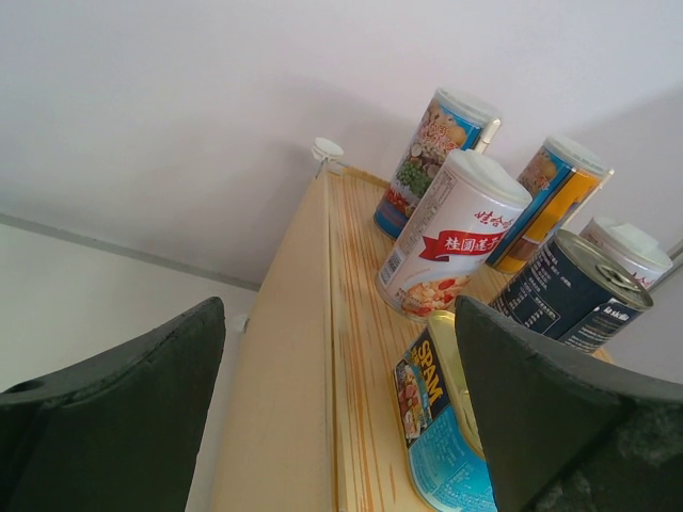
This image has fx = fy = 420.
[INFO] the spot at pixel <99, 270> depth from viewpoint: 23 inches
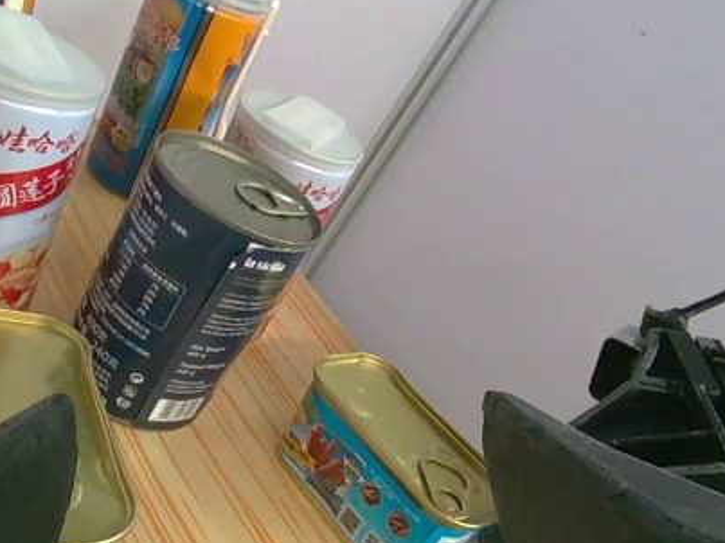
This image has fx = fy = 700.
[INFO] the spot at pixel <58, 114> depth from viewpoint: 10 inches
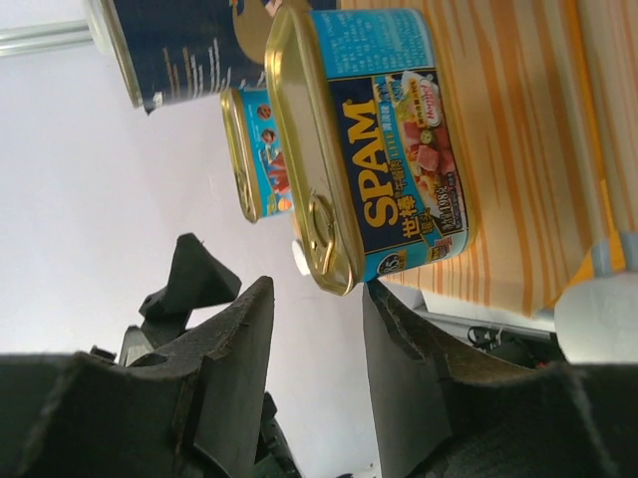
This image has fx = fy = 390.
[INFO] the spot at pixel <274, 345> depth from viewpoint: 32 inches
